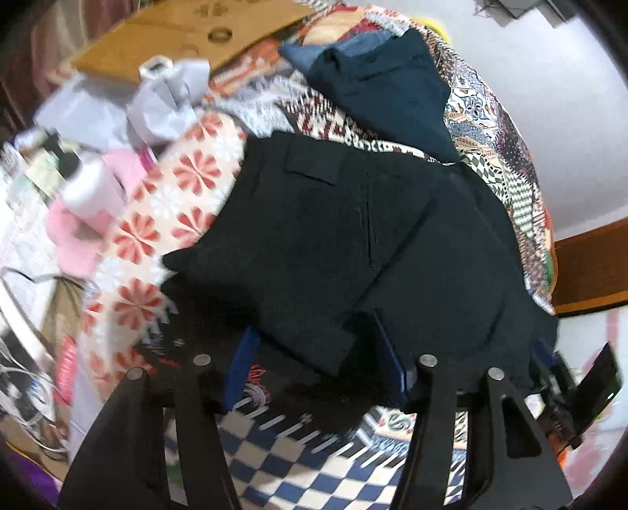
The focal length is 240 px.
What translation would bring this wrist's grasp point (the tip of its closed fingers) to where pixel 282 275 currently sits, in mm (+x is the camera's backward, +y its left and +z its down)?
(-6, 19, -22)

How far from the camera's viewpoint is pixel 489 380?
2.26 inches

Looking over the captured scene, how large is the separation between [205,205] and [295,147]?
9.1cm

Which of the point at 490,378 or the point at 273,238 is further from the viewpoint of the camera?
the point at 273,238

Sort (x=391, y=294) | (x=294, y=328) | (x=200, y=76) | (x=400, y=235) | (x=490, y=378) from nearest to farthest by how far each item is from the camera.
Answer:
(x=490, y=378)
(x=294, y=328)
(x=391, y=294)
(x=400, y=235)
(x=200, y=76)

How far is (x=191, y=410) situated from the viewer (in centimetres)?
5.3

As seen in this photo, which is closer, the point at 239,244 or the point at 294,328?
the point at 294,328

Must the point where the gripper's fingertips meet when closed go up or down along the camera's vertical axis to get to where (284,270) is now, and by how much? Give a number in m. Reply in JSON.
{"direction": "up", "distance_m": 0.025}

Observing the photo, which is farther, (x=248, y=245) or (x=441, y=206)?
(x=441, y=206)

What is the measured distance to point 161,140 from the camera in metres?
0.234

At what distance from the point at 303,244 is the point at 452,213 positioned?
0.130 meters

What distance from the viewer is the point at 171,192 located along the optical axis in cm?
17.1

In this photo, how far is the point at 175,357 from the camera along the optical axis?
0.121m

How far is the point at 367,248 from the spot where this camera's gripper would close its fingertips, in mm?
57

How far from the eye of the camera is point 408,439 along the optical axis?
0.342 ft

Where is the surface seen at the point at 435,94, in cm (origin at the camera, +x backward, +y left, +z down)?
(-37.3, -24.8, -32.8)

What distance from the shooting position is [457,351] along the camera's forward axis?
0.124m

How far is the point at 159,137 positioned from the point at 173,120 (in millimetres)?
29

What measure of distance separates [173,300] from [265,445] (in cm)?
10.8

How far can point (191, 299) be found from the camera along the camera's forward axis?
0.447 ft

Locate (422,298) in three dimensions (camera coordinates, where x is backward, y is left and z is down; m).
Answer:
(-0.139, -0.066, 0.028)

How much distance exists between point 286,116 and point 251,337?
8.78 inches

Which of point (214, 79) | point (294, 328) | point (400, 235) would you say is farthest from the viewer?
point (214, 79)

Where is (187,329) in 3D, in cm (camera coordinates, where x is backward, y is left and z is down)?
(-13.3, 8.2, 4.9)

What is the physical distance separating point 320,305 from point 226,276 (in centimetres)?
5.5

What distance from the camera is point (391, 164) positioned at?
20.2 cm

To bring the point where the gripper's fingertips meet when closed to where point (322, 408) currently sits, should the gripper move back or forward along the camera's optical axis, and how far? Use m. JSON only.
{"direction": "back", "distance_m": 0.020}
